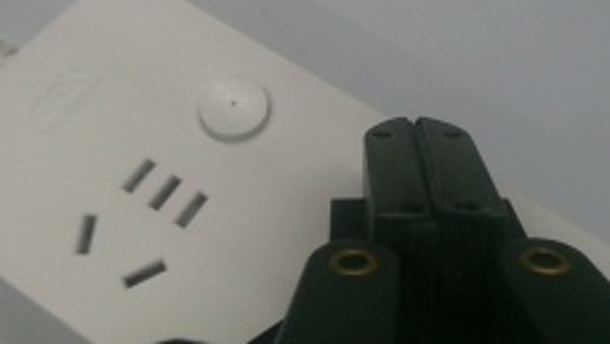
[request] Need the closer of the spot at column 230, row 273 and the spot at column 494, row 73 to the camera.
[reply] The spot at column 230, row 273
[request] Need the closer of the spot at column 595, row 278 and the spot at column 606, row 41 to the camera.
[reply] The spot at column 595, row 278
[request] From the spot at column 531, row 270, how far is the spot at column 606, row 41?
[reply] 13.0 cm
